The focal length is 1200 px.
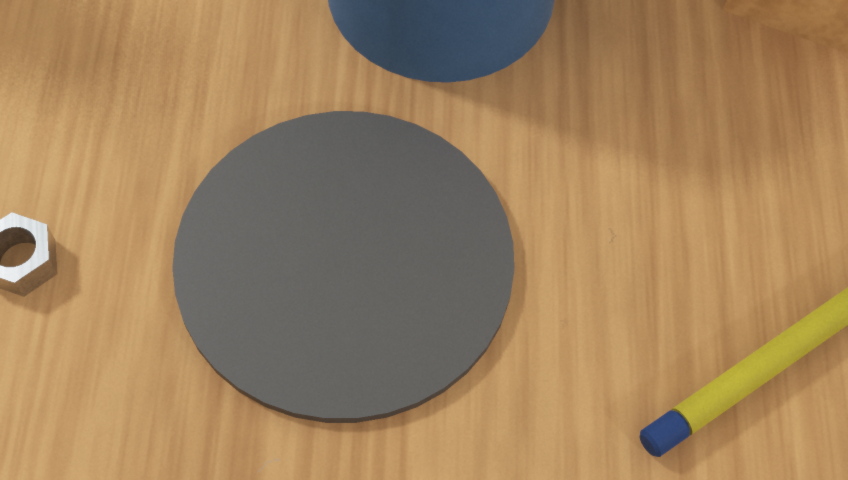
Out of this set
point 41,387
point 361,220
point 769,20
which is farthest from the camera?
point 769,20

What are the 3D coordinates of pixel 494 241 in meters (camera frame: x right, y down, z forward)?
(0.020, 0.000, 0.349)

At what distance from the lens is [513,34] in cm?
36.7

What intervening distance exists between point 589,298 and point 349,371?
0.073m

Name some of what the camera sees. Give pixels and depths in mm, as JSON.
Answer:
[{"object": "nut", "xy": [36, 264], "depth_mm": 336}]

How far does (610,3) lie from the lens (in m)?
0.394

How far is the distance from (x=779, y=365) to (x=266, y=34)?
0.187 m

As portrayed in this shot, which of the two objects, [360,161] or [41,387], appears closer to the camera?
[41,387]

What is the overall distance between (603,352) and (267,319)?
9.5 centimetres

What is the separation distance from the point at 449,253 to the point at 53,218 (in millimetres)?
117

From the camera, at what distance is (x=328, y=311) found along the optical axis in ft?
1.110

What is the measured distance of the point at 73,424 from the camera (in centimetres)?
32.6

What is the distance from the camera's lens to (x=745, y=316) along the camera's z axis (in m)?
0.345

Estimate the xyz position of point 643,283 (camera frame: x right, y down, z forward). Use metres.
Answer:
(0.064, 0.013, 0.349)

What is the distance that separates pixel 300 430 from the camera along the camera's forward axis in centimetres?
32.7

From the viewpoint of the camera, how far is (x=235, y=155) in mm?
360

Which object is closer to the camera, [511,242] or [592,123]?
[511,242]

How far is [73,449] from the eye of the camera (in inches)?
12.71
